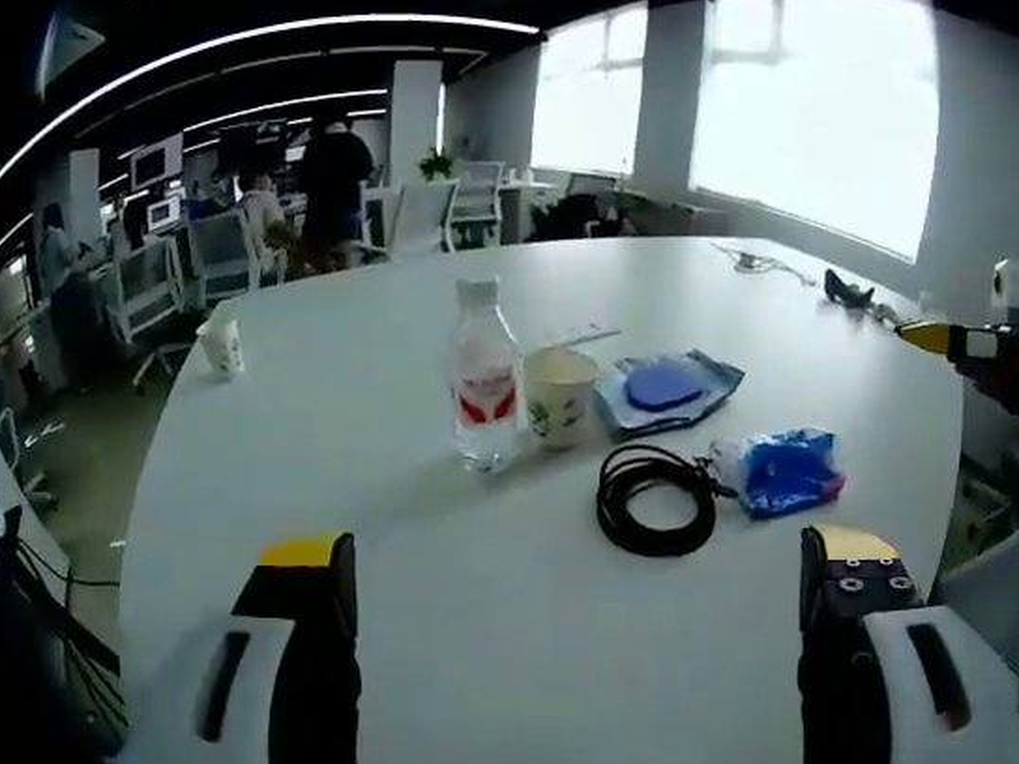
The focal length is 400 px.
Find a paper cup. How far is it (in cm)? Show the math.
Location: (562, 411)
Opposite edges: (561, 347), (561, 448)
Apparent size = 448 - 347 = 101 px
Actual size ~ 10.0 cm
Depth = focal length * actual size / apparent size = 400 * 10.0 / 101 = 39.6 cm
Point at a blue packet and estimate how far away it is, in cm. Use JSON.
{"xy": [783, 472], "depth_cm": 35.4}
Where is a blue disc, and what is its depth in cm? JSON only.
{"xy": [664, 384], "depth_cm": 48.4}
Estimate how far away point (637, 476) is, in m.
0.35
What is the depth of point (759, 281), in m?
1.04
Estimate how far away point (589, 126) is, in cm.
342.0
